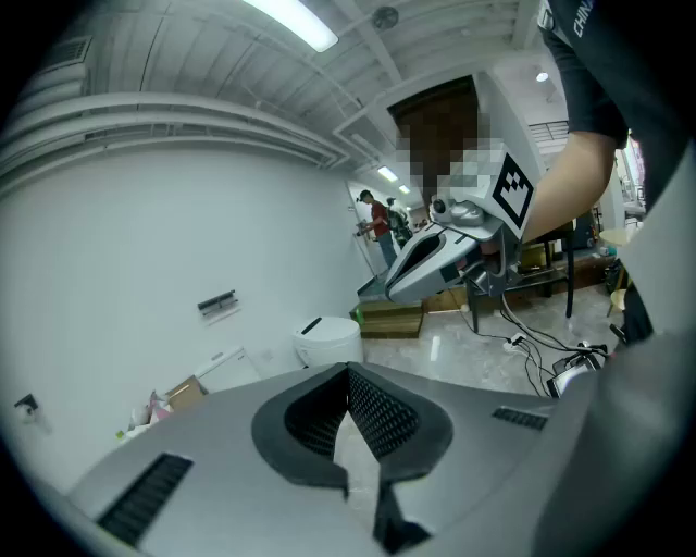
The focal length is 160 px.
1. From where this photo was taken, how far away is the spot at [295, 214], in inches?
75.9 in.
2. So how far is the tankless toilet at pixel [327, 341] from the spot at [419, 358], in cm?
84.0 cm.
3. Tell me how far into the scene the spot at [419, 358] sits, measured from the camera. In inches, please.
52.8 in.
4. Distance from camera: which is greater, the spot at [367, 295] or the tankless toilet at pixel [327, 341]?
The spot at [367, 295].
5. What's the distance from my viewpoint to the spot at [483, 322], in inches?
54.6 in.
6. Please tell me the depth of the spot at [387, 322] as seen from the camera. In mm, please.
1977 mm.
